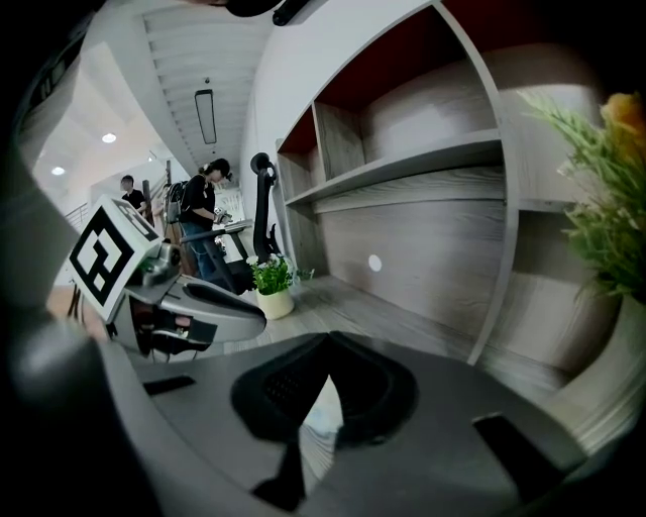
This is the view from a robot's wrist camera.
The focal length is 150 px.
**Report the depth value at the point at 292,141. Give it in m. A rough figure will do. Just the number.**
0.45

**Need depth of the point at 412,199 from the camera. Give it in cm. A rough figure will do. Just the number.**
28

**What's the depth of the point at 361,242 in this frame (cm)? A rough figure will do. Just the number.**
46

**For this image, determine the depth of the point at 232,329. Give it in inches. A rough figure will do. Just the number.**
5

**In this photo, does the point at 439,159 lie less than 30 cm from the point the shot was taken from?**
Yep

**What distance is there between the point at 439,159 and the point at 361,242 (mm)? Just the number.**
323

